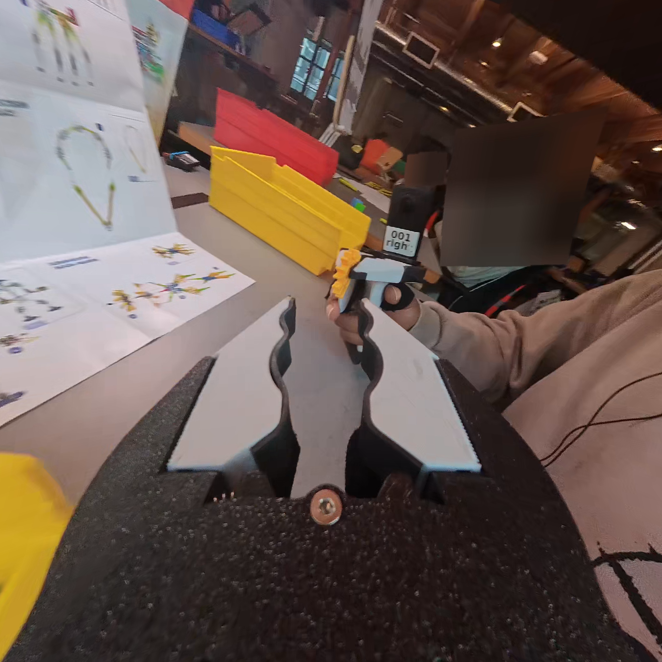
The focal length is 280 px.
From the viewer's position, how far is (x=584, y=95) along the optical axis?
14.122ft

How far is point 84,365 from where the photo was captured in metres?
0.227

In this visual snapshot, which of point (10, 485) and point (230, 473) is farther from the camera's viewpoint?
point (10, 485)

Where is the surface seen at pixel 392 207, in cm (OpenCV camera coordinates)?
(7.1, -14.3, 32.1)

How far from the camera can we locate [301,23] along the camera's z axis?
156.94 inches

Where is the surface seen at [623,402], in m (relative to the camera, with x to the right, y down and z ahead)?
(0.275, 0.067, 0.261)

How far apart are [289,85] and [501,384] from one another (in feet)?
17.173

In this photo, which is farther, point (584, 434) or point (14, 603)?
point (584, 434)

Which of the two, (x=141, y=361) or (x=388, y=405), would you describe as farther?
(x=141, y=361)

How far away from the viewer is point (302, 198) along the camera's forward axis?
0.676 m

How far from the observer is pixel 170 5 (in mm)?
363

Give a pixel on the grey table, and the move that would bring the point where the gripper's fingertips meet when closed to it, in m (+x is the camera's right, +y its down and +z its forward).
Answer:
(186,352), offset (-0.146, 0.036, 0.128)

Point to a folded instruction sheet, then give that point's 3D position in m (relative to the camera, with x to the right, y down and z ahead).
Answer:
(107, 304), at (-0.225, -0.027, 0.280)

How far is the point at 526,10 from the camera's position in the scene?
9.239 feet

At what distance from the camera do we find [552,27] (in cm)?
282.9

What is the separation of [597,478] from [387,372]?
11.18 inches

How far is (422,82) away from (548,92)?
2.159 m

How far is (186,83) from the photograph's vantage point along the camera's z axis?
7.951 ft

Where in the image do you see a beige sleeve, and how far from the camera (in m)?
(501, 340), 0.431 m

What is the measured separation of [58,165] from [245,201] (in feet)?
0.917
